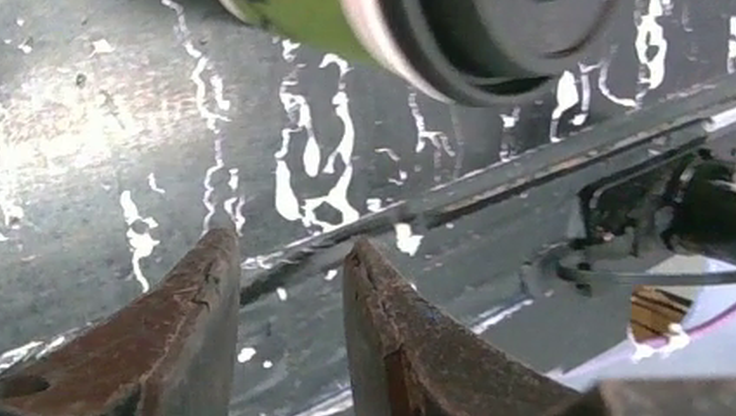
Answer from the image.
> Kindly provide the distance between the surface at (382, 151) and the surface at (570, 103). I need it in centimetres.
13.0 cm.
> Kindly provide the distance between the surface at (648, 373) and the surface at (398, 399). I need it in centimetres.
50.0 cm.
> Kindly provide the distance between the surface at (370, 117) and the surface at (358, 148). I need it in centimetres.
1.5 cm.
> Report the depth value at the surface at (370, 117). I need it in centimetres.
32.6 cm.
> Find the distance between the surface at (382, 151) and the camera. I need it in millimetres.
335 mm.
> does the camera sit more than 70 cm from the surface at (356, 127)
No.
